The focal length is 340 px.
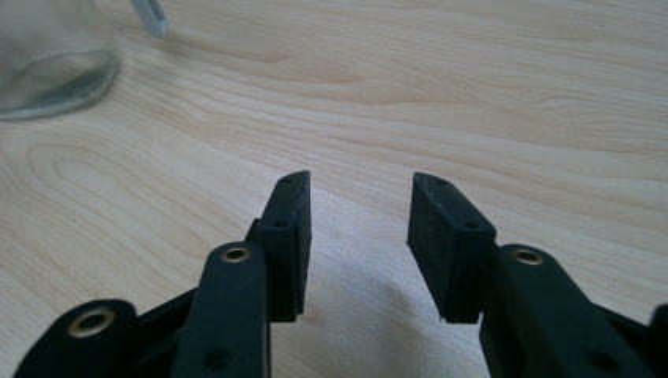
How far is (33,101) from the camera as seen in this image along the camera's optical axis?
207 millimetres

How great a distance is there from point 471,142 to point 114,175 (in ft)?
0.587

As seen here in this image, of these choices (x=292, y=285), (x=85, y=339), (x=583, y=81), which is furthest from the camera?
(x=583, y=81)

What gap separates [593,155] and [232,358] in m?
0.188

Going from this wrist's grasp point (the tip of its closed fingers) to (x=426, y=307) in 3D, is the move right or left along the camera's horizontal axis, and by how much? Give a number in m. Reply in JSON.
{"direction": "right", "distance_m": 0.025}

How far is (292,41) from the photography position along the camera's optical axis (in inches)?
9.23

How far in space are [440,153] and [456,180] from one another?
0.68 inches

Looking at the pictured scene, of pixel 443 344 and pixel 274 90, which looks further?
pixel 274 90

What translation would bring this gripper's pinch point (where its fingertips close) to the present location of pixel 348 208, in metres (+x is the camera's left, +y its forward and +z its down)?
(0.002, 0.039, 0.002)

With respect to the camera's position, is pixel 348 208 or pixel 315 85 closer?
pixel 348 208

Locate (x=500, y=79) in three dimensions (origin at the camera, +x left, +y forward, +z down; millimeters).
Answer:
(-98, 201, -64)

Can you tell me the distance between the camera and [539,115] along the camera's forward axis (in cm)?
18.2

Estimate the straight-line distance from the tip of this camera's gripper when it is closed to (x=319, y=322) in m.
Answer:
0.045

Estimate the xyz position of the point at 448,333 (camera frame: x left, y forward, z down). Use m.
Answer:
(-0.040, 0.120, 0.051)

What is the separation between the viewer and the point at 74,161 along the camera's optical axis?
0.175m

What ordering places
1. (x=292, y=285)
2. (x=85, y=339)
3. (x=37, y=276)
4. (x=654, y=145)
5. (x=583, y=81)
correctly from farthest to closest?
(x=583, y=81) → (x=654, y=145) → (x=37, y=276) → (x=292, y=285) → (x=85, y=339)

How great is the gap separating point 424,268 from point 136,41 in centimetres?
26.0

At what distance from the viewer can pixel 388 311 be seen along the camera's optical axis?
0.125 meters

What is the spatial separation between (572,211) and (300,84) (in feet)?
0.508

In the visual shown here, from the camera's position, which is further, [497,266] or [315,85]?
[315,85]

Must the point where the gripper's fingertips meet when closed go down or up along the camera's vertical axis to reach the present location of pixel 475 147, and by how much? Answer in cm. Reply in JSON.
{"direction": "up", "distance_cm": 2.7}

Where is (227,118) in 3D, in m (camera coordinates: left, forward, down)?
(0.059, 0.190, -0.039)

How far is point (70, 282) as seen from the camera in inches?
5.34

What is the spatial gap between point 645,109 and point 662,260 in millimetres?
95

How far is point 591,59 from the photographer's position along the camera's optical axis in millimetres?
210

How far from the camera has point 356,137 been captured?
0.177 m

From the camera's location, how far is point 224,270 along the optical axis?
6.2 cm
